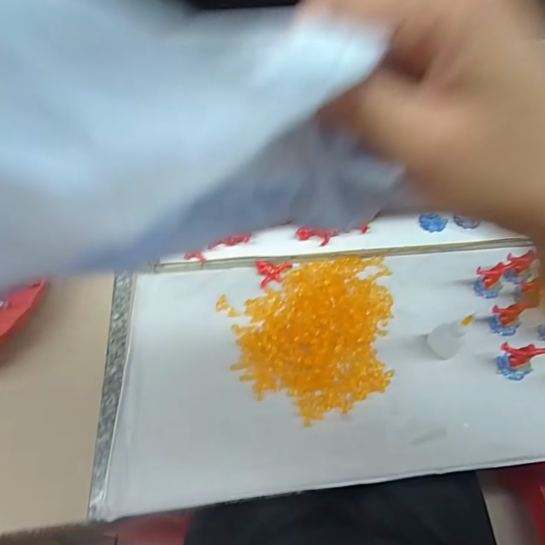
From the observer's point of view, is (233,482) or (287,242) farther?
(287,242)

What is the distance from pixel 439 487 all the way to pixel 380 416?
0.116 meters

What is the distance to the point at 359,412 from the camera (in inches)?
15.94

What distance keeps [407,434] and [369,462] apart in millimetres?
51

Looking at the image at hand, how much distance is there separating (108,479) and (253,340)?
0.666 feet

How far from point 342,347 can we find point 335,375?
0.034 metres

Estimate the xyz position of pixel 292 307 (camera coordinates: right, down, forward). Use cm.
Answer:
(2.6, 4.4, 46.6)

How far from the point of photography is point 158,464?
0.384 m

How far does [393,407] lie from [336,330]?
0.104 m

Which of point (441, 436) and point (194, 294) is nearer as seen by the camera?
point (441, 436)

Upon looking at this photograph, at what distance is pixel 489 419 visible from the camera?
404 millimetres

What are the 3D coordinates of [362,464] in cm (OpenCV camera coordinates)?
(9.3, 19.9, 38.2)

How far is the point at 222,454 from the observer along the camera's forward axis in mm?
396

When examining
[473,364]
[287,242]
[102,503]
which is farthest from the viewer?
[287,242]

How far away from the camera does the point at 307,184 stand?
0.441 ft

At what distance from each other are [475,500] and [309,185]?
1.676 feet

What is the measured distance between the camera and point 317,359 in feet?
1.386

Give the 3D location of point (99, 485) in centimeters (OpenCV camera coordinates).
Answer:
(-17.3, 21.2, 36.9)

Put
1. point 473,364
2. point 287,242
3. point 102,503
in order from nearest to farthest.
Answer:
1. point 102,503
2. point 473,364
3. point 287,242

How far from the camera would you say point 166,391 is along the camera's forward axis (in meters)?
0.420

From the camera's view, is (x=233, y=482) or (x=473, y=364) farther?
(x=473, y=364)

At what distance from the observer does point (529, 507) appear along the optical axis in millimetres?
869

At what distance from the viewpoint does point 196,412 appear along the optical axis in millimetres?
414
